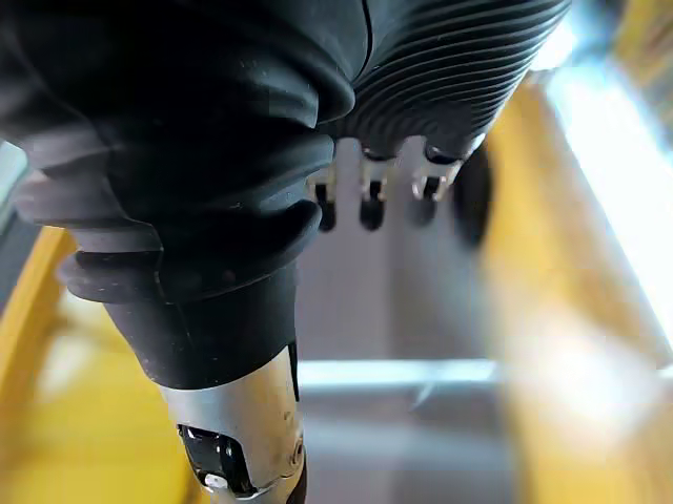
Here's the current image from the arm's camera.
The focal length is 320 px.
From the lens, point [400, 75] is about 8.0 centimeters away.
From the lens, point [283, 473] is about 10.2 centimeters away.
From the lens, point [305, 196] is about 8.3 centimeters away.
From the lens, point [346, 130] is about 10.4 centimeters away.
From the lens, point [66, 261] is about 6.6 centimeters away.
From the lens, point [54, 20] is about 3.8 centimeters away.
